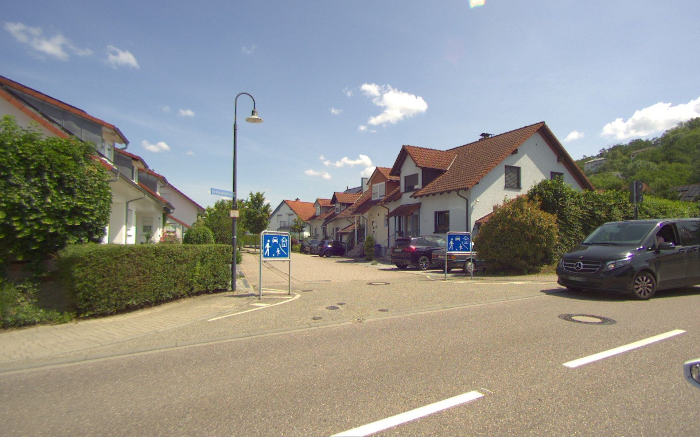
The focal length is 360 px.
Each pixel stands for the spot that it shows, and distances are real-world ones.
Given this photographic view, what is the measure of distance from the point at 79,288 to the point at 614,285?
1081 centimetres

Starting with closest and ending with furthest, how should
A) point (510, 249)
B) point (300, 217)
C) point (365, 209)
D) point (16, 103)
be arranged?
point (16, 103), point (510, 249), point (365, 209), point (300, 217)

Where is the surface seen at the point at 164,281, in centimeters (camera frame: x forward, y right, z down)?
(767, -402, 124)

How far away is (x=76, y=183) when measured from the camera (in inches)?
260

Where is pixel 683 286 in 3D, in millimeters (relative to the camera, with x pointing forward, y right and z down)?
(9635, 8880, 1686)

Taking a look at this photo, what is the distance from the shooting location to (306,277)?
13627mm

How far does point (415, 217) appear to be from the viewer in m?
24.6

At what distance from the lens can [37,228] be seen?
20.8 feet

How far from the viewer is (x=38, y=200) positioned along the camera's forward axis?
6.29 metres

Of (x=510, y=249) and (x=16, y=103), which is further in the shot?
(x=510, y=249)

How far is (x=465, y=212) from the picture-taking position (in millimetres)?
20286

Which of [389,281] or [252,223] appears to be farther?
[252,223]

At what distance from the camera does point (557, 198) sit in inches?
570

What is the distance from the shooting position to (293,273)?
1538 centimetres

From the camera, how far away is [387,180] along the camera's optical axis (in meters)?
30.6

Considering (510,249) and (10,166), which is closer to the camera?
(10,166)

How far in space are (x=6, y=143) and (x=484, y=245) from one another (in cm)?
1368

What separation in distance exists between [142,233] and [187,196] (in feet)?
34.3

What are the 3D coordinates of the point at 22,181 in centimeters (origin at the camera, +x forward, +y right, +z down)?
(620, -570, -66)

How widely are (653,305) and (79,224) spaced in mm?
11283

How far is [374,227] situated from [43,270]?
26165 millimetres

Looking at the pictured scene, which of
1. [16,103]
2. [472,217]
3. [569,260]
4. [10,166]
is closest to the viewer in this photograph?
[10,166]

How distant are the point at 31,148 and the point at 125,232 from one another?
12298mm
